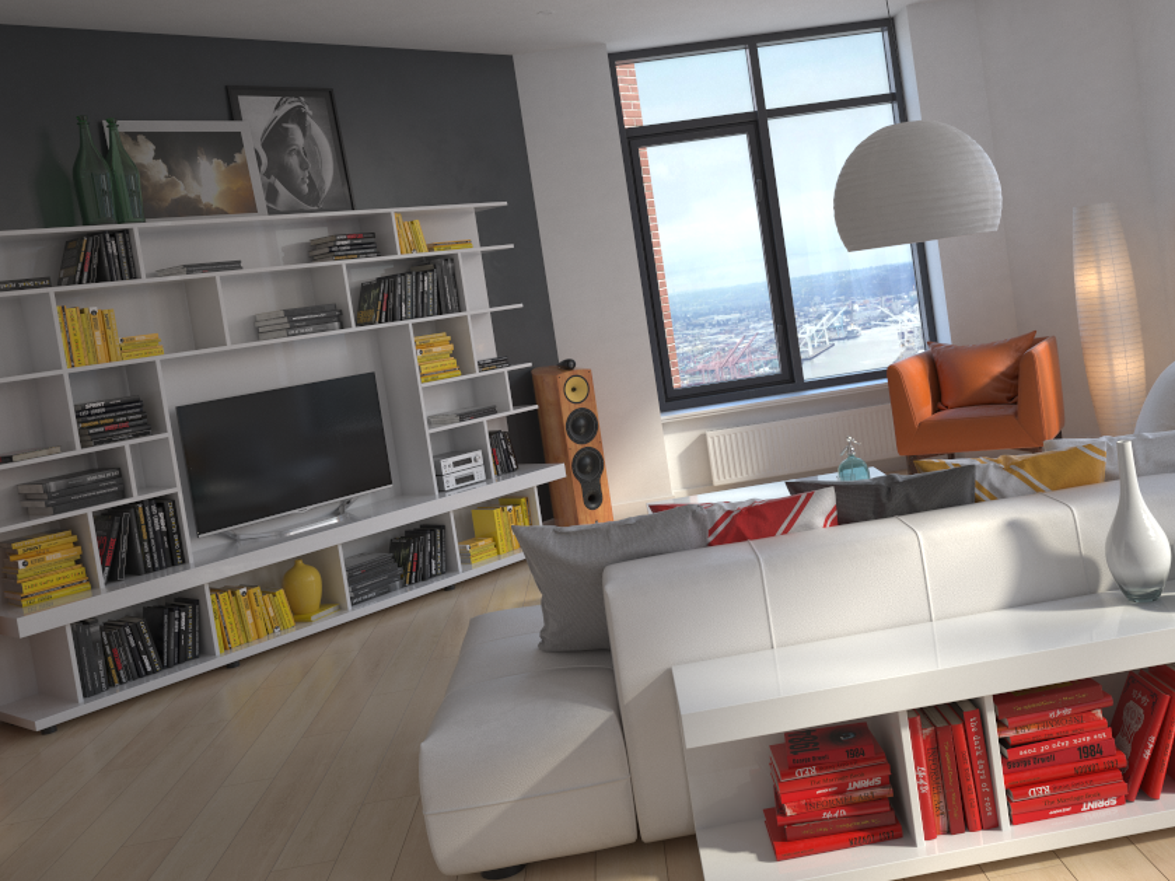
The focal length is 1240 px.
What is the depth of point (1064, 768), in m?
3.008
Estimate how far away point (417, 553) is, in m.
6.574
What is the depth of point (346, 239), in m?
6.542
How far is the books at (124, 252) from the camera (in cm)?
563.1
